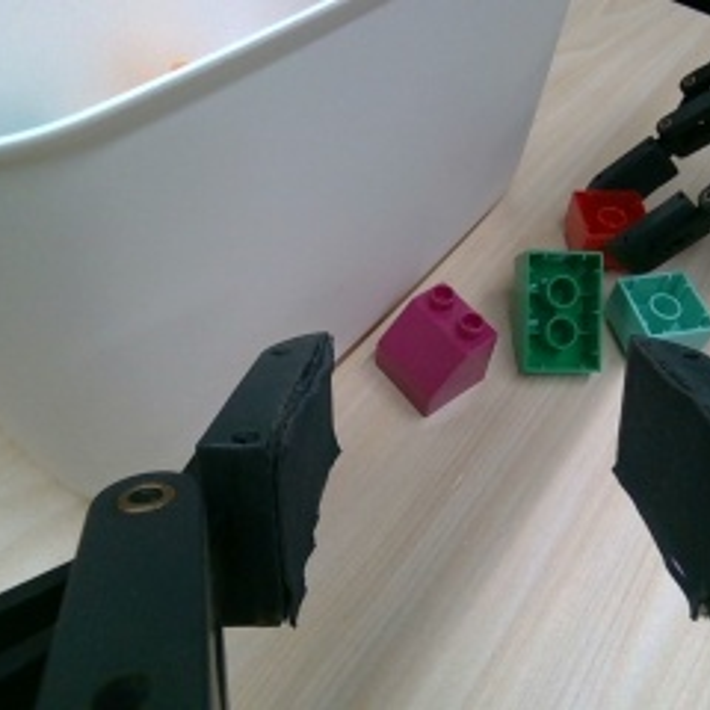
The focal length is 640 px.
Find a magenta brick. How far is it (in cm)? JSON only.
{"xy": [436, 347], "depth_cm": 23.4}
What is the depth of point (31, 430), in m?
0.159
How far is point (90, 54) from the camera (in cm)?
27.8
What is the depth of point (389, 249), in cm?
22.6
